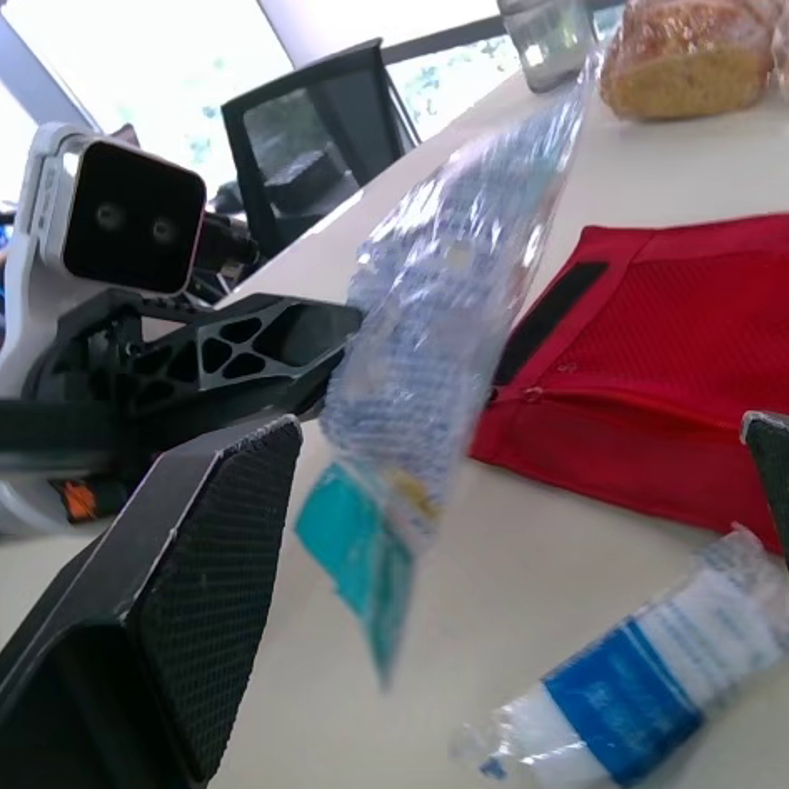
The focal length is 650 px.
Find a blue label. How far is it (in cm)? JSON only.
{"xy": [619, 696], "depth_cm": 18.7}
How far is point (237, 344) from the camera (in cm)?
15.9
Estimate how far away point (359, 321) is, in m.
0.149
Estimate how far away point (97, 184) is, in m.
0.189
